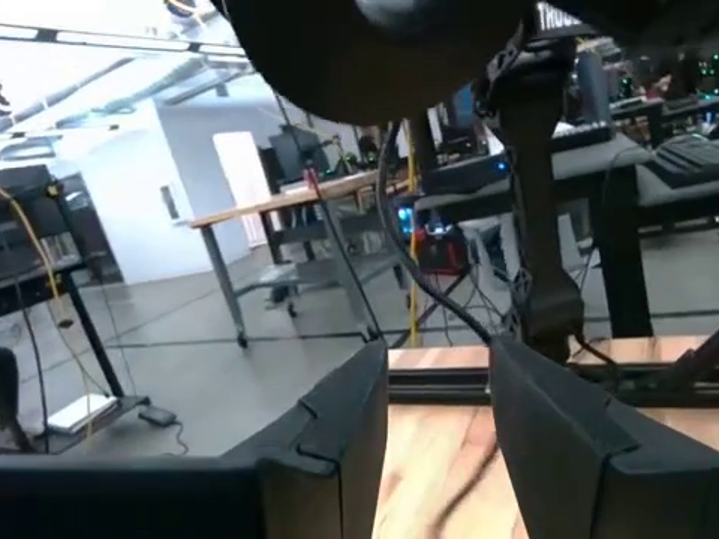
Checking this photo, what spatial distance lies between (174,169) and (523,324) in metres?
5.32

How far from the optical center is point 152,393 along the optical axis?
3.17 metres

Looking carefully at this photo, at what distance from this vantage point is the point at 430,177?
1.02 meters

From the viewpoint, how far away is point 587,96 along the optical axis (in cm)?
123.3

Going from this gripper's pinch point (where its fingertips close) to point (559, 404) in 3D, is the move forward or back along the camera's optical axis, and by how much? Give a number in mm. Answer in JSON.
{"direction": "back", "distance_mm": 35}

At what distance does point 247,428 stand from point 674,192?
2.10m

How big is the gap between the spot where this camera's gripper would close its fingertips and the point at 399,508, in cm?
46.1

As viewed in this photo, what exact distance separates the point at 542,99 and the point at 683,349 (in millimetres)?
388

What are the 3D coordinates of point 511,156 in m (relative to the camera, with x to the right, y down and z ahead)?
(0.163, -0.121, 0.508)

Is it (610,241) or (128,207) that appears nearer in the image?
(610,241)

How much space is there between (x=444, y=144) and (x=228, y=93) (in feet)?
15.51

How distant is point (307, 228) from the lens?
3.55 m

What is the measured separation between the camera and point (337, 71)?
0.298 ft

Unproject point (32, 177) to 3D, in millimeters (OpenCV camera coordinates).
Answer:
(-1575, -446, 2478)

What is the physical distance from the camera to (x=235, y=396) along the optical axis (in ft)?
9.11

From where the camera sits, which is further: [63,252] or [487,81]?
[63,252]

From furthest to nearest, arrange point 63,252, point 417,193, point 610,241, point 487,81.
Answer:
point 63,252 → point 417,193 → point 610,241 → point 487,81

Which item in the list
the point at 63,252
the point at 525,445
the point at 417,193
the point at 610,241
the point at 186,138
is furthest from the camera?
the point at 186,138

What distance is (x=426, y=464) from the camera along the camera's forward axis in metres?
0.56

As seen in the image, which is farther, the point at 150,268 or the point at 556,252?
the point at 150,268

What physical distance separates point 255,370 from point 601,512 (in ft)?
10.32

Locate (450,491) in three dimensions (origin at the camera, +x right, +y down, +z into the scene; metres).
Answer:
(0.097, 0.236, 0.505)

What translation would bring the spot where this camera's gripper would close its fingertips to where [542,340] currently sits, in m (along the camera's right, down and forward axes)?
(0.212, 0.070, 0.486)

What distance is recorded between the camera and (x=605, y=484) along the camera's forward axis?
60 mm

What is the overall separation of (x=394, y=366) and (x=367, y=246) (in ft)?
8.88

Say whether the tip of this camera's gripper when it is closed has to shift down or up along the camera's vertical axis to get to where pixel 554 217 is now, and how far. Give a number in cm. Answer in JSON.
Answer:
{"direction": "up", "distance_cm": 7.9}

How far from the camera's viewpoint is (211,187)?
5384mm
